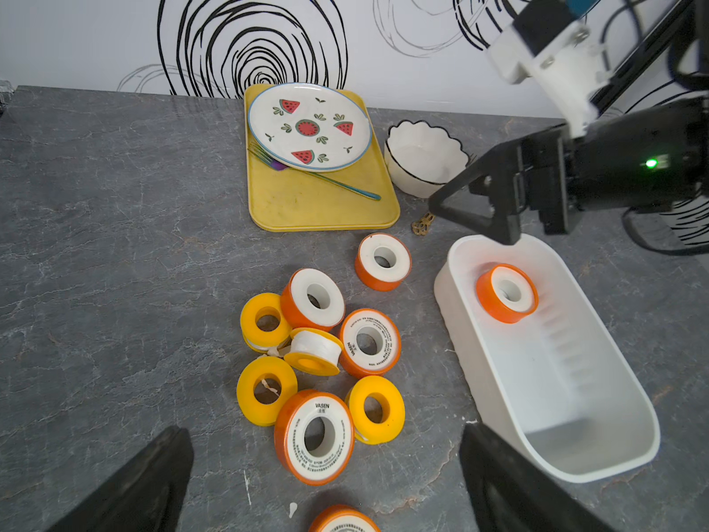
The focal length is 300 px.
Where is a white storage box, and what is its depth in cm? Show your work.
Position in the image: (559, 396)
Edges: (474, 399), (601, 321)
Size in the image = sqrt((601 - 474)**2 + (399 - 321)**2) = 149 px
Physical size ~ 17.2 cm
Depth = focal length * physical size / size in the image = 300 * 17.2 / 149 = 34.6 cm
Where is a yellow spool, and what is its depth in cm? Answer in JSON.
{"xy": [266, 368], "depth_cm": 29.7}
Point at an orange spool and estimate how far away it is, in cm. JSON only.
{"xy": [506, 291], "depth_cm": 40.8}
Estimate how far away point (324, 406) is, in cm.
27.3
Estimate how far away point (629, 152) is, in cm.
18.3
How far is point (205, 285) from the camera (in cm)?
35.4
